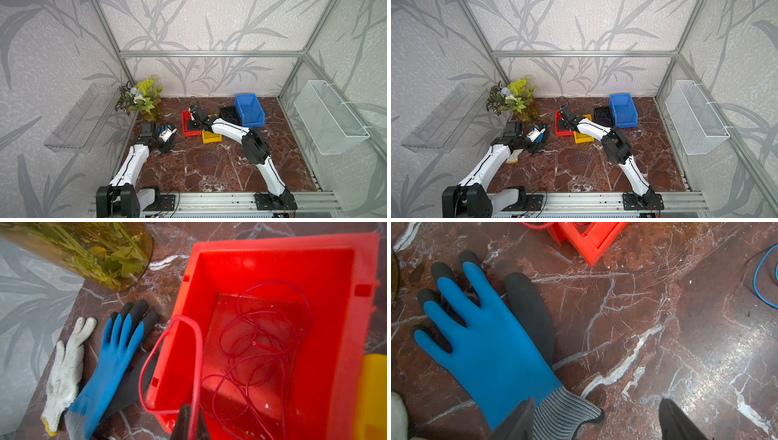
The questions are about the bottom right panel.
Is the blue glove at pixel (x=497, y=346) leftwards compared to the claw? (yes/no) yes
how much further does the gripper need to advance to be level with the blue glove at pixel (x=497, y=346)
Give it in cm. A rough figure will do. roughly 8 cm
